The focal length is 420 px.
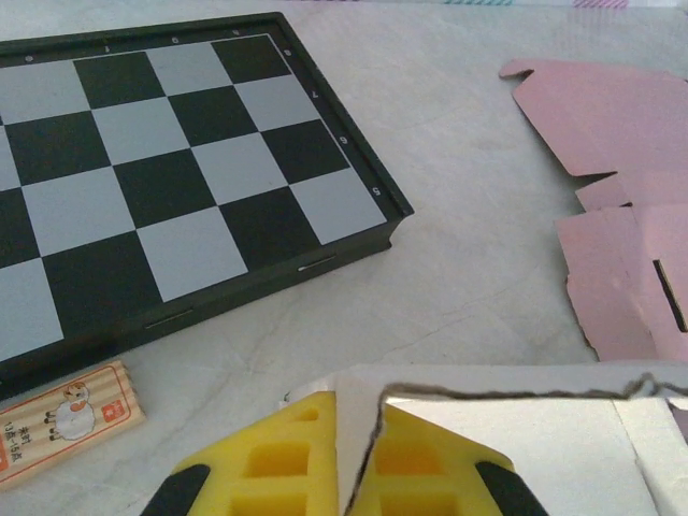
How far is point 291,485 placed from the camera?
0.058 m

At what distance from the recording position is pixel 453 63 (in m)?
0.380

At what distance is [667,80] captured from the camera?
1.463ft

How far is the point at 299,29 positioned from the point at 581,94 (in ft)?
0.882

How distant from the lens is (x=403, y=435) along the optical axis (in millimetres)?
72

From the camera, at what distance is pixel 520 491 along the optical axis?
57 millimetres

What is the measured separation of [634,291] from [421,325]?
13.9 centimetres

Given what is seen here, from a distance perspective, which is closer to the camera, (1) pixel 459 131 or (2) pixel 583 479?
(2) pixel 583 479

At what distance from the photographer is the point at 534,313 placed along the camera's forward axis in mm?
272

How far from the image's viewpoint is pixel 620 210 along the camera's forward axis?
0.292m

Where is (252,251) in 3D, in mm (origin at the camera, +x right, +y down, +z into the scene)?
(-41, -4, 204)

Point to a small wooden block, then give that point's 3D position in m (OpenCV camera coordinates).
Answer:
[65, 413], at (-0.116, 0.066, 0.178)

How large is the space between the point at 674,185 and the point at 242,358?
1.141ft

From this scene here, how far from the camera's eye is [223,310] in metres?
0.223

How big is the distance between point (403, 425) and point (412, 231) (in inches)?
8.46

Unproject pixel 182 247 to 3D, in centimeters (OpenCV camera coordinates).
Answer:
(-7.3, -0.5, 19.7)

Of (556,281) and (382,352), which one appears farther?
(556,281)

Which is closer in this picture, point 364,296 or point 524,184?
point 364,296
